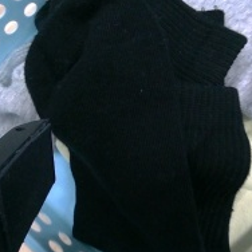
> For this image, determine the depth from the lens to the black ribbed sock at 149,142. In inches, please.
4.7 in
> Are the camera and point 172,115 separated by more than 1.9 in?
Yes
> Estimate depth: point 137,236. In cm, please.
14.1 cm
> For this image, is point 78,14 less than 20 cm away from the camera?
Yes
